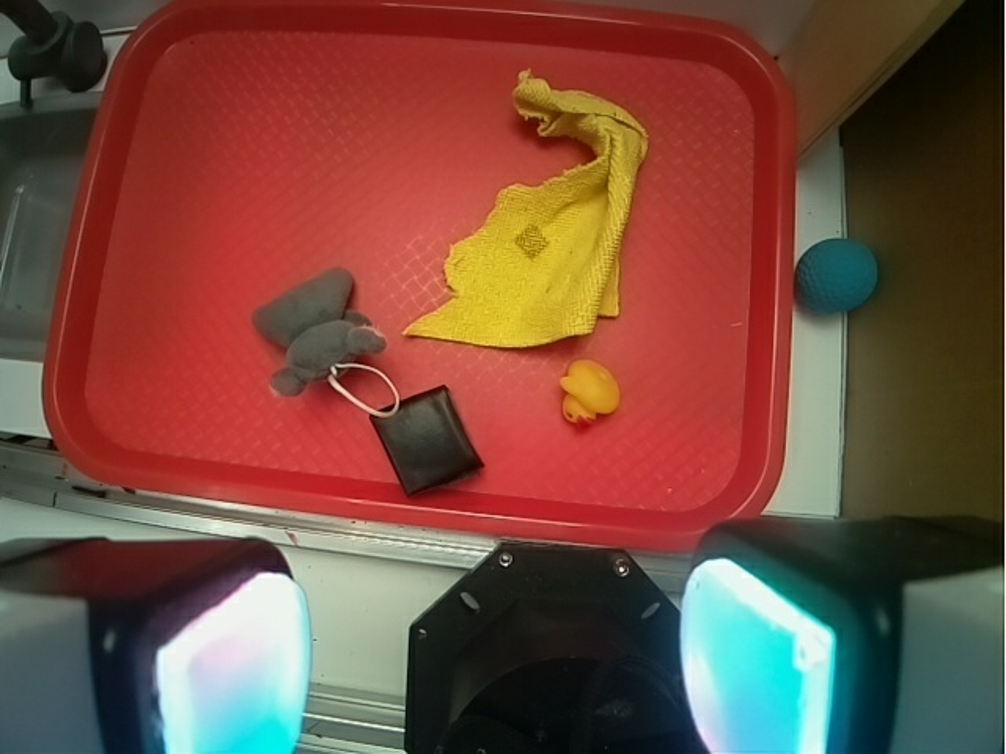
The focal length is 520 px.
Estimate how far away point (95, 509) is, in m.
0.288
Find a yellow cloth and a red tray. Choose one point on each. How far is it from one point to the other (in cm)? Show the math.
Yellow cloth: at (549, 259), depth ≈ 28.8 cm
Red tray: at (190, 456), depth ≈ 28.7 cm
Gap across the image ≈ 23.0 cm
Depth gap = 28.8 - 28.7 = 0.1 cm
Distance = √(gap across the image² + depth gap²) = √(23.0² + 0.1²) = 23.0 cm
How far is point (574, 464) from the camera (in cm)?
28.1
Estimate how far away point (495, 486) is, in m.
0.281
